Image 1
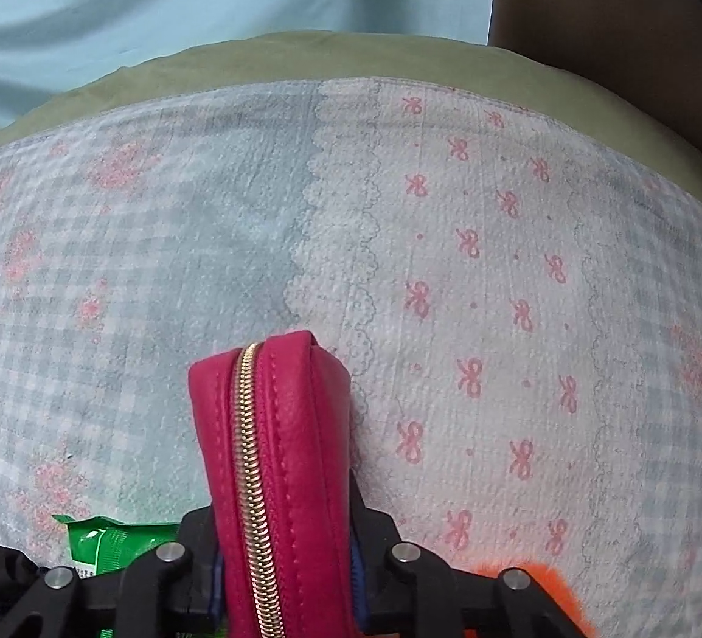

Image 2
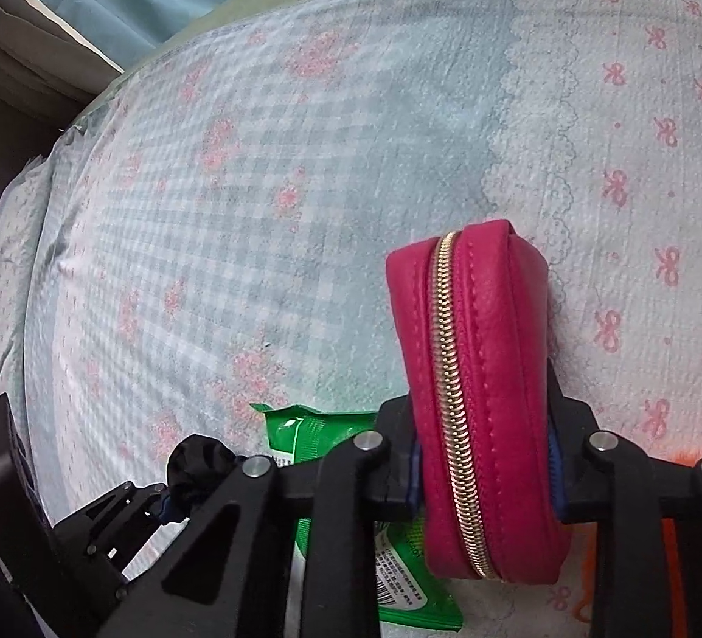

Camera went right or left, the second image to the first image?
right
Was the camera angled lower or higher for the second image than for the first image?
lower
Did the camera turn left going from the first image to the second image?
yes
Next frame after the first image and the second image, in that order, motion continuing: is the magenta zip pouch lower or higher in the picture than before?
higher
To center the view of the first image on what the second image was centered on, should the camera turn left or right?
left
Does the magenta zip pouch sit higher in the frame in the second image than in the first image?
yes
